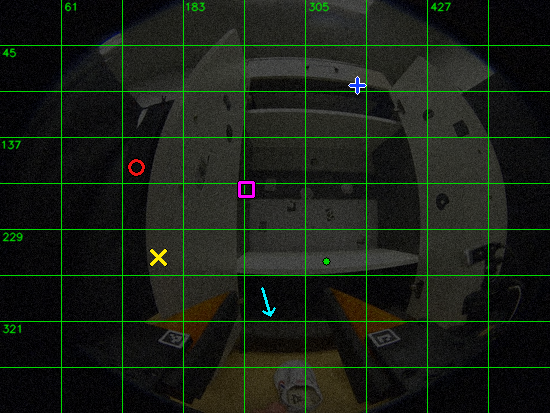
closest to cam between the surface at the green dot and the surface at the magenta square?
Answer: The surface at the green dot, it seems.
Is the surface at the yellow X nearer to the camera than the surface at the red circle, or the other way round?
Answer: The surface at the yellow X is nearer.
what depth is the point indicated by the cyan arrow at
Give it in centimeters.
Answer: Roughly 48 centimeters from the viewpoint.
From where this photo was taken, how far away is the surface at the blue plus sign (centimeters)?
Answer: 44 centimeters, roughly.
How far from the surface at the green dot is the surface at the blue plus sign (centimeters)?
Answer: I'd say 63 centimeters.
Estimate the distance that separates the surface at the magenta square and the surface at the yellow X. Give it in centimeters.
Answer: About 46 centimeters apart.
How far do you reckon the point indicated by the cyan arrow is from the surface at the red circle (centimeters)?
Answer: roughly 106 centimeters
